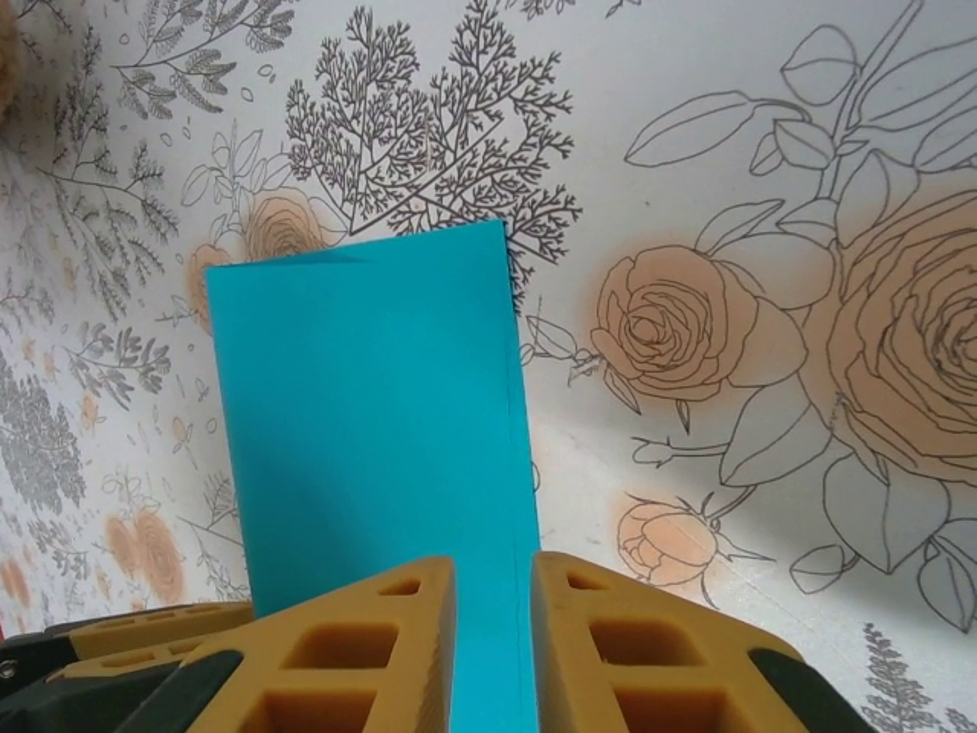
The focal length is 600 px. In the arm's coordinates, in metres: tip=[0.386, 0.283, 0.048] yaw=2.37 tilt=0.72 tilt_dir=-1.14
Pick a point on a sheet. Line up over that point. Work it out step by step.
Sheet: pixel (367, 413)
Going straight down, the gripper lands at: (593, 514)
Offset right in the image ≈ -0.057 m
Offset up in the image ≈ 0.011 m
Image right, in the arm's axes = (cos(yaw), sin(yaw)) = (cos(2.37), sin(2.37)) = (-0.717, 0.697)
Image up, in the arm's axes = (-sin(yaw), cos(yaw)) = (-0.697, -0.717)
Move = offset right × image right + offset up × image up = -0.057 × (-0.717, 0.697) + 0.011 × (-0.697, -0.717) = (0.033, -0.048) m
Goal = tip + move = (0.386, 0.283) + (0.033, -0.048) = (0.419, 0.235) m
Distance to move = √(0.033² + (-0.048)²) = 0.058 m
Lined up to begin with (within 0.02 m)? 0.058 ≥ 0.02, so no
